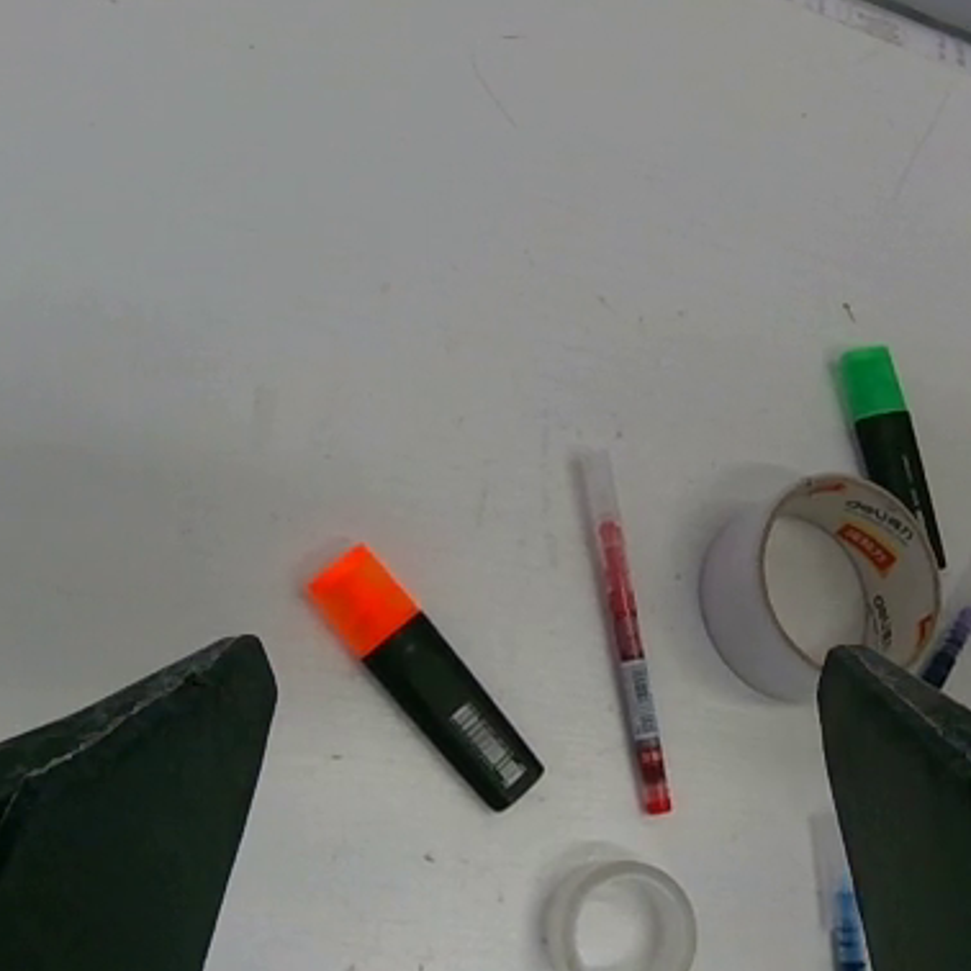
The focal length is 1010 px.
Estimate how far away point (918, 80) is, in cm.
53.2
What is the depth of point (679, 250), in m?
0.450
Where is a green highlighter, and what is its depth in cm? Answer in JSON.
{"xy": [884, 432], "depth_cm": 44.6}
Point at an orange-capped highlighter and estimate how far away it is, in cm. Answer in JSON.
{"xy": [376, 617], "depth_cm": 34.8}
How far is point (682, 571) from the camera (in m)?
0.411
